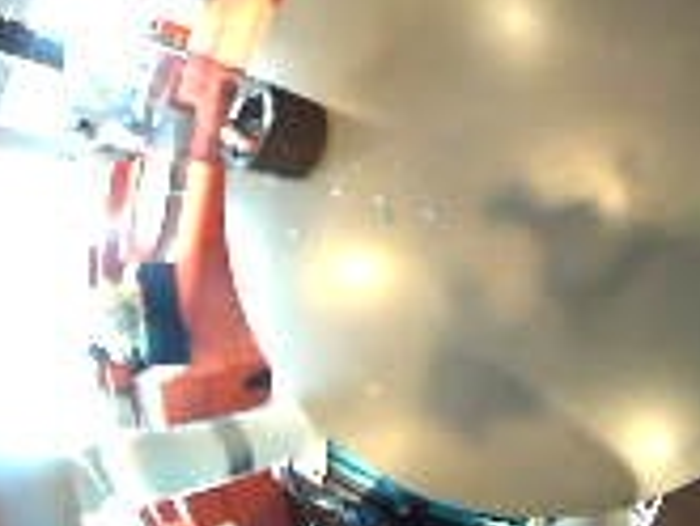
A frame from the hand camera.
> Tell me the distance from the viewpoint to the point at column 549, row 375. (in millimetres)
227 millimetres
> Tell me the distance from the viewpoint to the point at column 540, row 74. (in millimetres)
209 millimetres
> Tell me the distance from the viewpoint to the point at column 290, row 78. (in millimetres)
458 millimetres
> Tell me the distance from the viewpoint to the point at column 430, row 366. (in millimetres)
301 millimetres
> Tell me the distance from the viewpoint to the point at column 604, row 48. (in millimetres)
167 millimetres
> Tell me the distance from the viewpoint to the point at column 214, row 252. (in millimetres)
1048 millimetres
